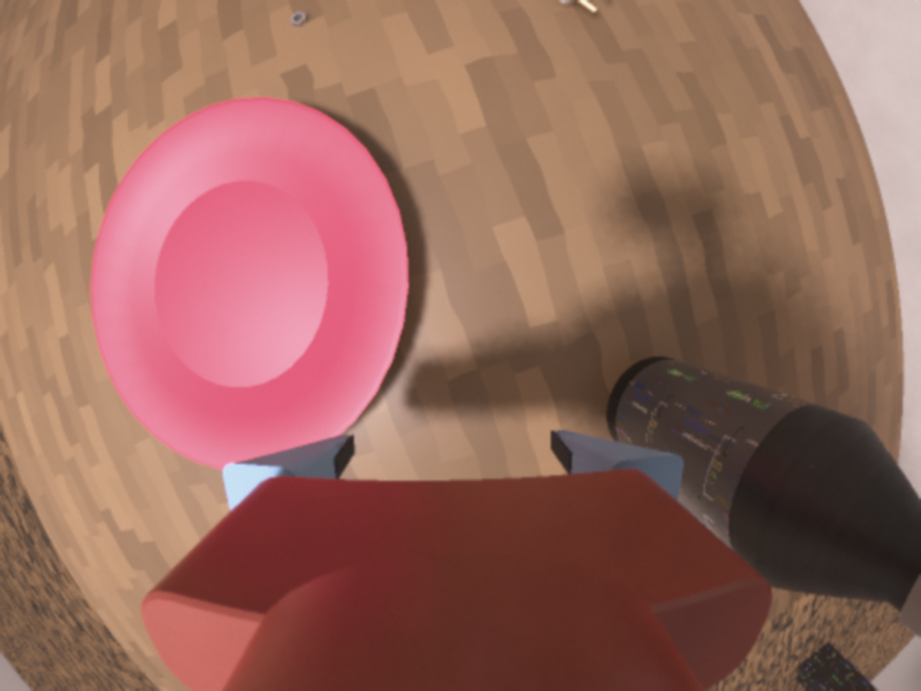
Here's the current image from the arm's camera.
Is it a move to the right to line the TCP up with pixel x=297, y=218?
no
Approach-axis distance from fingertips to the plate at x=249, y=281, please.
2.0 in
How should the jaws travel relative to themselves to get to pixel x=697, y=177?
6.1 in right / 5.6 in up / 2.2 in forward
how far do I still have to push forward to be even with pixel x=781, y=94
2.2 in
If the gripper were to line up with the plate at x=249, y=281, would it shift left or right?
left
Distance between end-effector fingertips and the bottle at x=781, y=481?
4.9 in
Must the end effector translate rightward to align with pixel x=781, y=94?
yes
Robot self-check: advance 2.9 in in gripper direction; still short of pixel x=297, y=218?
no
